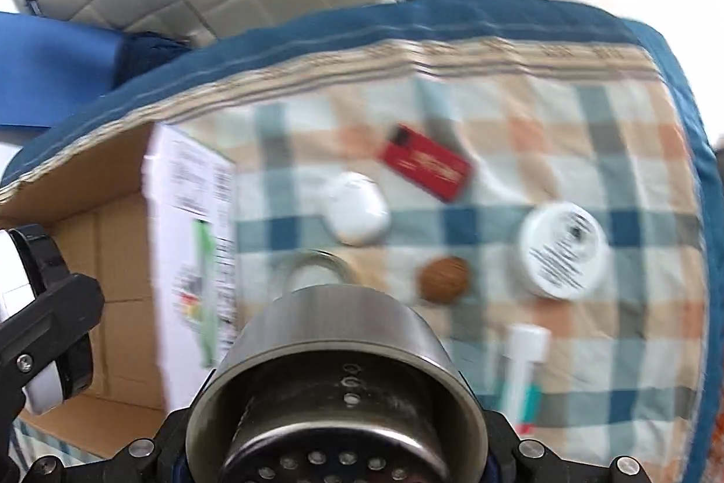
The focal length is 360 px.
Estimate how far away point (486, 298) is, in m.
0.217
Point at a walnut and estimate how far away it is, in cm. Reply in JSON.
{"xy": [443, 281], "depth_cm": 22.3}
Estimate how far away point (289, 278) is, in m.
0.257
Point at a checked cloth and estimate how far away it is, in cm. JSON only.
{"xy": [601, 121], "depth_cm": 18.2}
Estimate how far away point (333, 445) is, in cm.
6.6
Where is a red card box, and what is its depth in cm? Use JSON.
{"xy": [426, 161], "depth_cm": 22.5}
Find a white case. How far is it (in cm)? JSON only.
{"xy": [356, 208], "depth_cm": 23.8}
